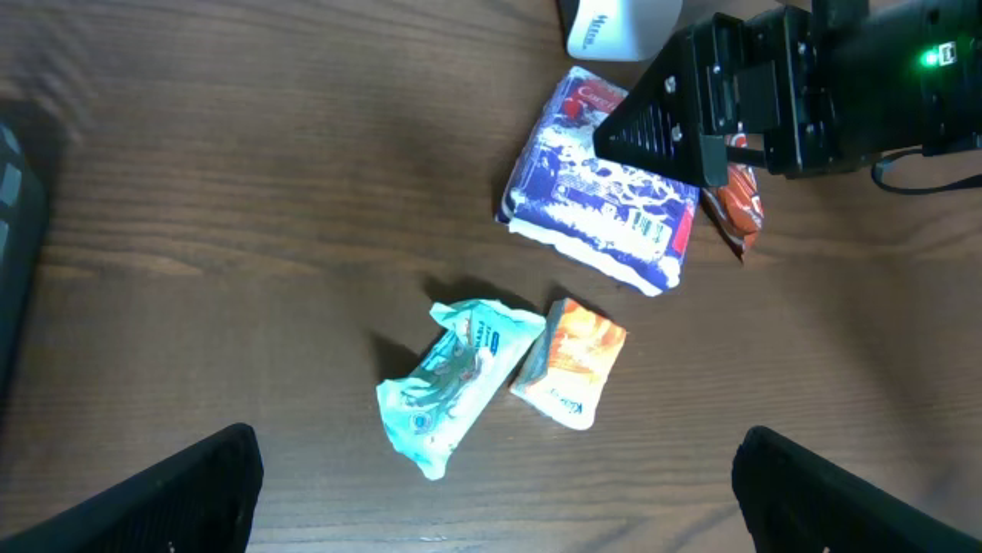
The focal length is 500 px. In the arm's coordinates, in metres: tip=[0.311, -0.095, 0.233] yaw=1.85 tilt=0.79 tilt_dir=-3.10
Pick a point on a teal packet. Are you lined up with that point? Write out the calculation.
Teal packet: at (431, 401)
Going straight down, the gripper lands at: (409, 438)
Offset right in the picture ~ 0.012 m
Offset up in the picture ~ 0.021 m
Picture right, in the arm's axes = (cos(yaw), sin(yaw)) = (cos(1.85), sin(1.85)) = (-0.276, 0.961)
Picture up, in the arm's axes = (-sin(yaw), cos(yaw)) = (-0.961, -0.276)
Move = offset right * picture right + offset up * picture up = 0.012 * (-0.276, 0.961) + 0.021 * (-0.961, -0.276) = (-0.023, 0.006) m
Goal = tip + move = (0.311, -0.095) + (-0.023, 0.006) = (0.288, -0.089) m
Length of the move = sqrt((-0.023)**2 + 0.006**2) = 0.024 m
Lined up (within 0.02 m)? 0.024 >= 0.02, so no
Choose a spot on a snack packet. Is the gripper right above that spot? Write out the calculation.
Snack packet: at (560, 381)
Going straight down, the gripper lands at: (409, 438)
Offset right in the picture ~ 0.093 m
Offset up in the picture ~ 0.036 m
Picture right, in the arm's axes = (cos(yaw), sin(yaw)) = (cos(1.85), sin(1.85)) = (-0.276, 0.961)
Picture up, in the arm's axes = (-sin(yaw), cos(yaw)) = (-0.961, -0.276)
Move = offset right * picture right + offset up * picture up = 0.093 * (-0.276, 0.961) + 0.036 * (-0.961, -0.276) = (-0.060, 0.079) m
Goal = tip + move = (0.311, -0.095) + (-0.060, 0.079) = (0.251, -0.016) m
Length of the move = sqrt((-0.060)**2 + 0.079**2) = 0.099 m
Lined up (within 0.02 m)? 0.099 >= 0.02, so no
